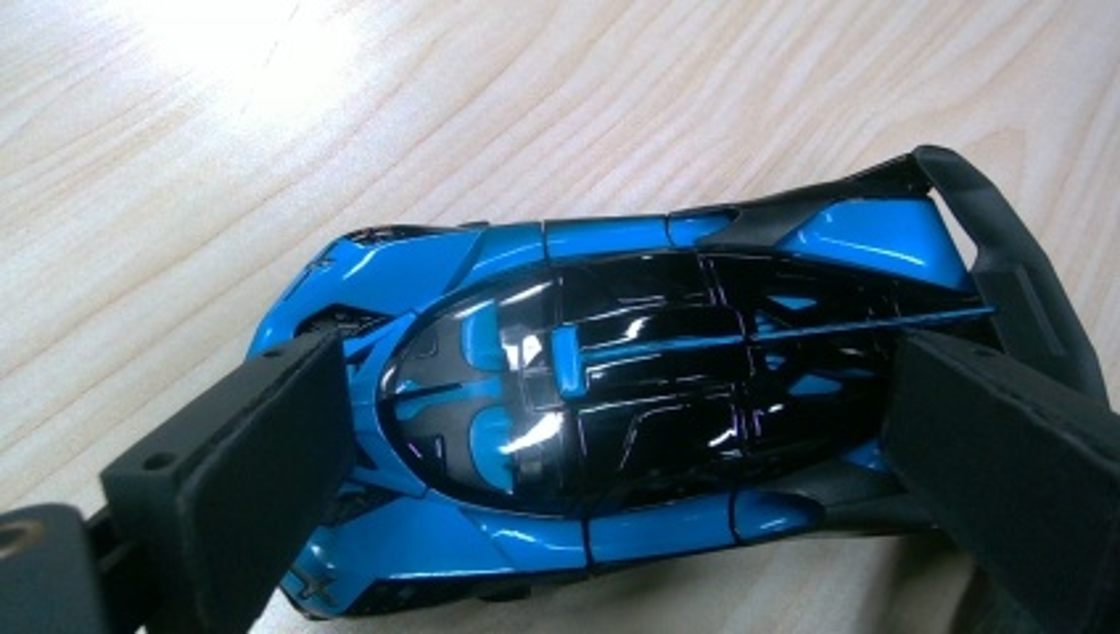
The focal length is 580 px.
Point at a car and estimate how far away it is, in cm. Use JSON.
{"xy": [619, 371], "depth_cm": 9.5}
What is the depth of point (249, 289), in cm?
12.9
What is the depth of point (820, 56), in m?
0.166
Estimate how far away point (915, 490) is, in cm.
7.9
